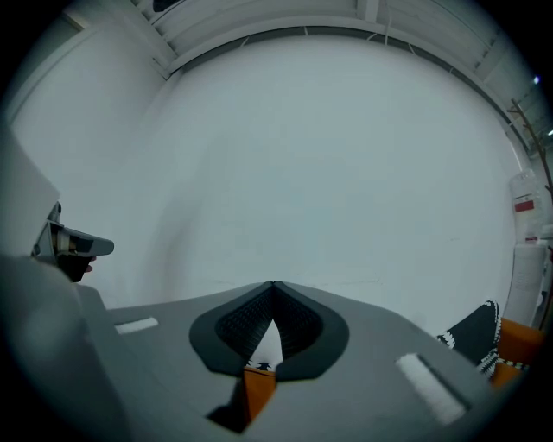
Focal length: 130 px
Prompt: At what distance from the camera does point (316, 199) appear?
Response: 340 millimetres

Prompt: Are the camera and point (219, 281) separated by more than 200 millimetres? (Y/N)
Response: Y

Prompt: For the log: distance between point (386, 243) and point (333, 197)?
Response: 192 millimetres

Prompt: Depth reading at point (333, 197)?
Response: 331 millimetres

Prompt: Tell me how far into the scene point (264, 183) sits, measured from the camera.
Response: 376 millimetres

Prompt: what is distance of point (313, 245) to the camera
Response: 327 millimetres

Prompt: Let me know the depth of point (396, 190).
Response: 293 millimetres

